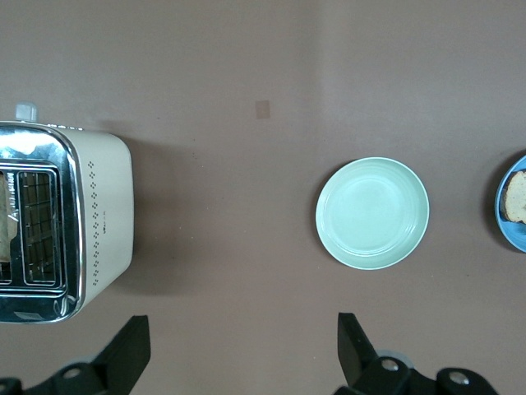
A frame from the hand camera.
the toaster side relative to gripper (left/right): left
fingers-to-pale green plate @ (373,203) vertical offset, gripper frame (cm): 2.2 up
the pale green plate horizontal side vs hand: right
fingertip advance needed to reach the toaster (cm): 21.2
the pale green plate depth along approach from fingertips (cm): 40.2
